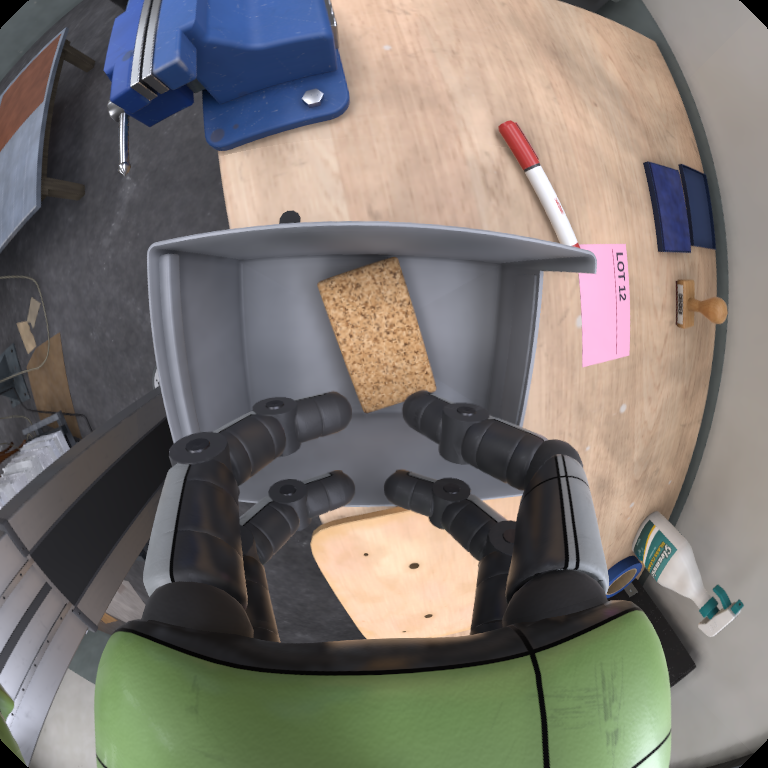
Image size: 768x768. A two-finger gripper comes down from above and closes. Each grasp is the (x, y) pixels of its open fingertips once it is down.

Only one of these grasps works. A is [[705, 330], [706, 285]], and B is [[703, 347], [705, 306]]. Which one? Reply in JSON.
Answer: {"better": "A", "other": "finger_hits_object"}

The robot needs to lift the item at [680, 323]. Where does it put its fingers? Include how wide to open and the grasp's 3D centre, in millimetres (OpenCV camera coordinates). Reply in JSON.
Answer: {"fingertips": [[704, 327], [707, 289]], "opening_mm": 47, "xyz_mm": [382, -90, 225]}

